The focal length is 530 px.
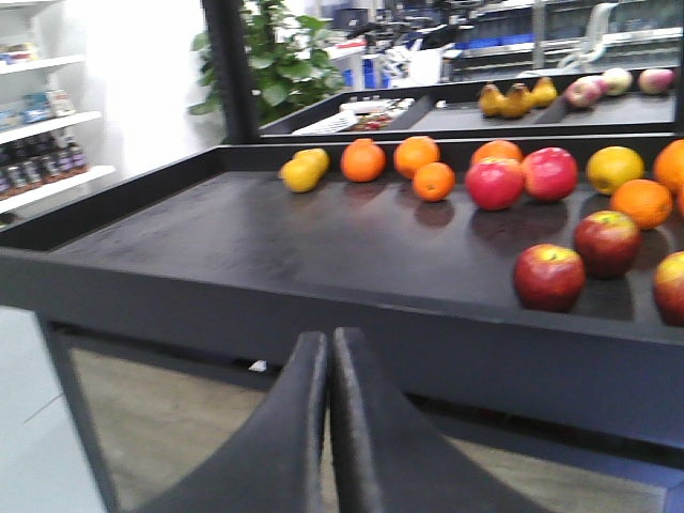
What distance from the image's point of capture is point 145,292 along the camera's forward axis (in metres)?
0.717

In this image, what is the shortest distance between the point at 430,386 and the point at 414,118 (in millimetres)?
1295

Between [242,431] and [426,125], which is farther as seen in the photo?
[426,125]

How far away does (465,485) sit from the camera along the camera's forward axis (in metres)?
0.065

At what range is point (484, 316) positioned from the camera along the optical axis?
49.9 centimetres

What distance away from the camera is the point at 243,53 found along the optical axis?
1.402 meters

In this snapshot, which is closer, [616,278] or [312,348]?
[312,348]

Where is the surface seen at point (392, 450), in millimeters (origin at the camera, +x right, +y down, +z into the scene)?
(9, 30, 73)

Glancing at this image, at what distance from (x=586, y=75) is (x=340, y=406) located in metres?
1.900

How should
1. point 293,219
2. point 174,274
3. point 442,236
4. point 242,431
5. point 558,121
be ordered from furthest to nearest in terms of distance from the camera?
point 558,121, point 293,219, point 442,236, point 174,274, point 242,431

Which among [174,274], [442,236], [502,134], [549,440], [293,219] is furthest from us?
[502,134]

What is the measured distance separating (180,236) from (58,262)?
0.870 feet

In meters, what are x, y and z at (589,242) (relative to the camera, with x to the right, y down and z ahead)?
(0.318, 0.010, 0.648)

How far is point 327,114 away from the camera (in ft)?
6.526

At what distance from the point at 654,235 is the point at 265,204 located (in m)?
0.717

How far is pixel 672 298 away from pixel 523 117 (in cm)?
117.1

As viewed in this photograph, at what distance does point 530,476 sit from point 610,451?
0.100 metres

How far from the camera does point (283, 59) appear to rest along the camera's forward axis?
2.849m

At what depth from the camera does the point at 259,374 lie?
77.5cm

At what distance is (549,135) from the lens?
3.836 feet

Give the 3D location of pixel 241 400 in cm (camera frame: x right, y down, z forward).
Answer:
(-13.6, 25.8, 82.2)

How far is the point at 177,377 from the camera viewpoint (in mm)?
876

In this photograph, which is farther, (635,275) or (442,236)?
(442,236)
